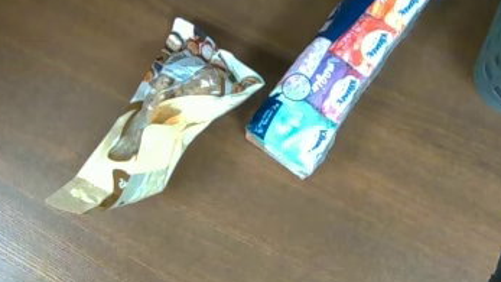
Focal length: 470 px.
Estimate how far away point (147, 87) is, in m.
0.466
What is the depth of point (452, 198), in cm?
47.2
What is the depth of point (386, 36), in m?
0.444
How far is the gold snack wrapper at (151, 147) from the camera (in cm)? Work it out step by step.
Real size ≈ 17.7 cm
Edges: (108, 208), (221, 49)
Apparent size = √((221 - 108)² + (208 - 49)²) = 195 px
Distance = focal length × real size / apparent size = 470 × 17.7 / 195 = 42.7 cm
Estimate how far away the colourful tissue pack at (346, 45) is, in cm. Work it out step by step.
Real size ≈ 6.6 cm
Edges: (322, 29), (380, 69)
Apparent size = √((380 - 322)² + (69 - 29)²) = 70 px
Distance = focal length × real size / apparent size = 470 × 6.6 / 70 = 44.3 cm
